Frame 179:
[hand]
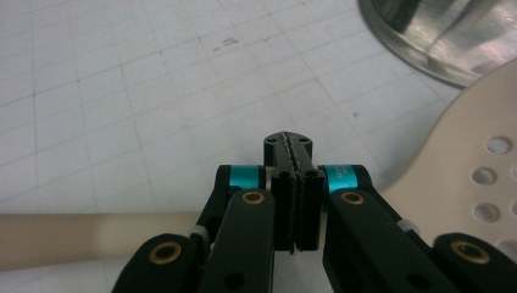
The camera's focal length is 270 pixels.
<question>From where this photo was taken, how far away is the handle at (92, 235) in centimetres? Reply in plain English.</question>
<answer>Roughly 10.0 cm.</answer>
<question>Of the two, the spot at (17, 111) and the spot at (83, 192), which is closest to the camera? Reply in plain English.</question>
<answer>The spot at (83, 192) sits closer.</answer>
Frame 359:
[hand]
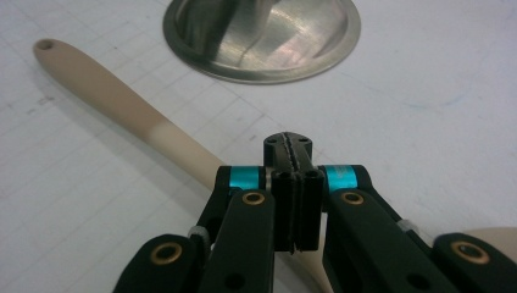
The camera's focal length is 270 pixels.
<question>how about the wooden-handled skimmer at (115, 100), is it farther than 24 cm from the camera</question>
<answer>No.</answer>
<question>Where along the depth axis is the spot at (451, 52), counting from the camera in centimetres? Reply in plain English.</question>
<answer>Its depth is about 18.1 cm.</answer>
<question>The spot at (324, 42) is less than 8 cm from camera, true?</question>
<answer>No.</answer>
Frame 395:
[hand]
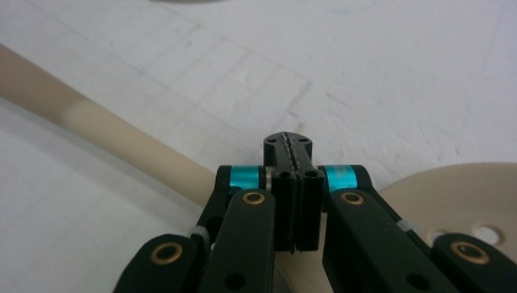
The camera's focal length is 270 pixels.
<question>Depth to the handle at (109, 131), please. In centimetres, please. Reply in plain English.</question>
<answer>About 12.3 cm.</answer>
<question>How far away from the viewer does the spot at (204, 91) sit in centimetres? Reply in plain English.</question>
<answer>13.7 cm from the camera.</answer>
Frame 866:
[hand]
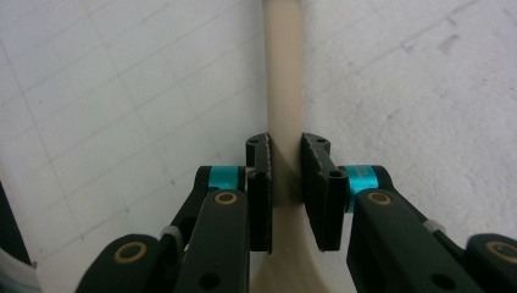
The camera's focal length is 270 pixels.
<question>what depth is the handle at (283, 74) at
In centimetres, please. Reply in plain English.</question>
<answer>It's 9.9 cm away.</answer>
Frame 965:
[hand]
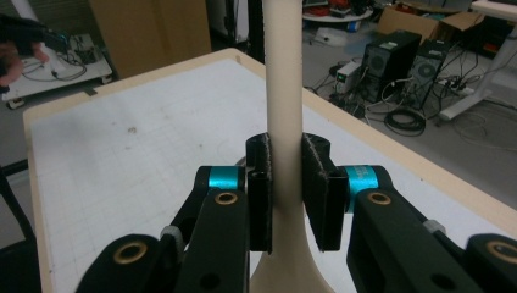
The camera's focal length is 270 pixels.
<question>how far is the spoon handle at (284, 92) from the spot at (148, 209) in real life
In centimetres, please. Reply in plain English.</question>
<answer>Around 36.5 cm, point to point.</answer>
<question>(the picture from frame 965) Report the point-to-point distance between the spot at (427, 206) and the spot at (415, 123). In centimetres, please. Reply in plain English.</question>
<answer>137.2 cm</answer>
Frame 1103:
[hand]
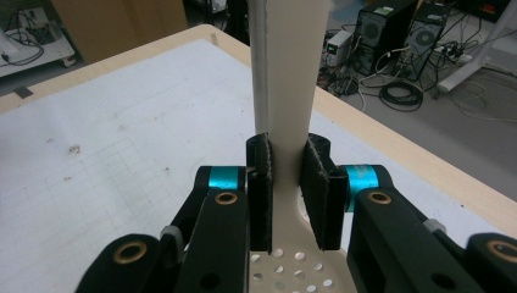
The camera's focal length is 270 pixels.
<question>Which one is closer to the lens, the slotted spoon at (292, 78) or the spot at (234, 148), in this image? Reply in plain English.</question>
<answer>The slotted spoon at (292, 78) sits closer.</answer>
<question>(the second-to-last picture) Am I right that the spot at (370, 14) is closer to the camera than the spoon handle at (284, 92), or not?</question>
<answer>No.</answer>
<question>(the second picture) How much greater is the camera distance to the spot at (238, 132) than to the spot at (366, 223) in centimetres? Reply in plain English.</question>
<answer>Around 8.7 cm deeper.</answer>
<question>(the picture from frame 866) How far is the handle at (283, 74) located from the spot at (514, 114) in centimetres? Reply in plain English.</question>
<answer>roughly 9.7 cm</answer>
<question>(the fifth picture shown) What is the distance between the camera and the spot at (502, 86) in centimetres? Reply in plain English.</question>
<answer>Roughly 185.9 cm from the viewpoint.</answer>
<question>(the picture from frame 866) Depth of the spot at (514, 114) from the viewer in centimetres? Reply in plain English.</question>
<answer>10.8 cm, roughly.</answer>
